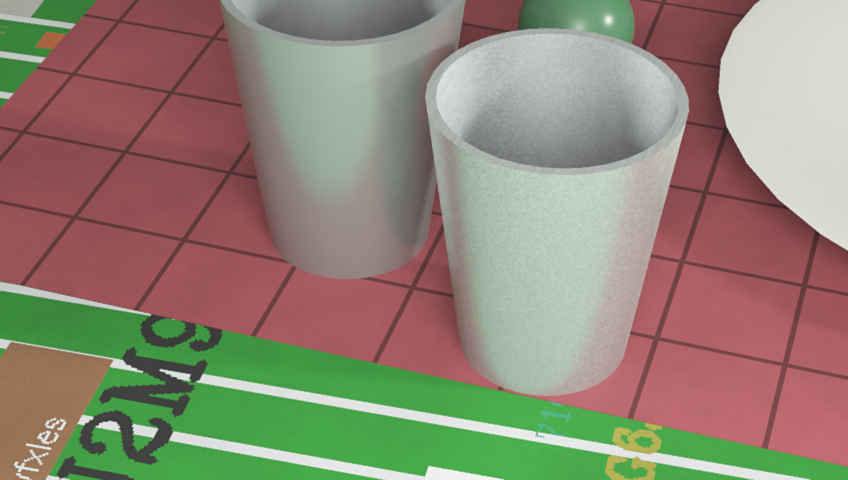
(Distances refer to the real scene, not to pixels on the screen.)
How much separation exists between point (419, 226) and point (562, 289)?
8.8cm

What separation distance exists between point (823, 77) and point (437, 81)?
0.207m

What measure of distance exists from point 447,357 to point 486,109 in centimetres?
7.7

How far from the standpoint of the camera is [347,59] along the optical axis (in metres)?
0.526

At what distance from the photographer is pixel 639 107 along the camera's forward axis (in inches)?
21.09

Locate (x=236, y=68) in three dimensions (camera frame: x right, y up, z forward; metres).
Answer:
(-0.057, 0.052, 0.556)

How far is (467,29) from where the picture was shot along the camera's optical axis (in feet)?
2.331

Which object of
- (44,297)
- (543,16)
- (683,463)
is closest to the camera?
(683,463)

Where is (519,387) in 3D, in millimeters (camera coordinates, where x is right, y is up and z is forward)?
(29, -44, 546)

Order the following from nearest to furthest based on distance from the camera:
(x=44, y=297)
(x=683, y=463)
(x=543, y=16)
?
(x=683, y=463) < (x=44, y=297) < (x=543, y=16)

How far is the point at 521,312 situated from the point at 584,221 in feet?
0.133

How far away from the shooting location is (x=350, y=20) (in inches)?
23.49

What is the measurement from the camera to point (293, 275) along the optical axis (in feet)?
1.940

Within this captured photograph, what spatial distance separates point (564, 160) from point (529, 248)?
0.207 ft

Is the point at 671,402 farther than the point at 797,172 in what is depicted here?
No

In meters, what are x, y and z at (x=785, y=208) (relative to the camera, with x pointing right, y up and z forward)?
(0.123, 0.011, 0.621)

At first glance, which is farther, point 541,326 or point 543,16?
point 543,16

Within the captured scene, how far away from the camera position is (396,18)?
1.941 feet

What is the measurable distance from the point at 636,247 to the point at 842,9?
226 millimetres

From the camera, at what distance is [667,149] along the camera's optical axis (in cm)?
49.5

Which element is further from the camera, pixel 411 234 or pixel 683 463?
pixel 411 234

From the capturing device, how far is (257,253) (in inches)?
23.63

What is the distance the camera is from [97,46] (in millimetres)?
700
